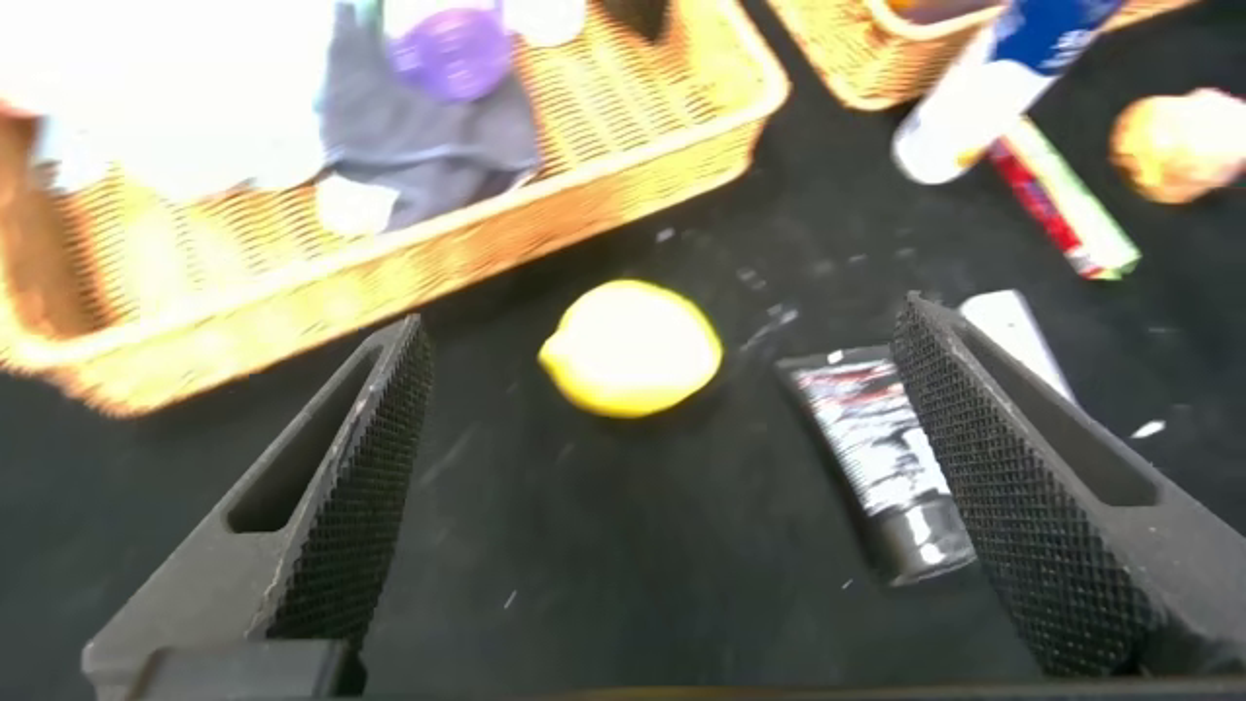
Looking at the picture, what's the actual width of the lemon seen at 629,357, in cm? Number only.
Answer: 8.0
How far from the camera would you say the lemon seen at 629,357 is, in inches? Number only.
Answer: 11.9
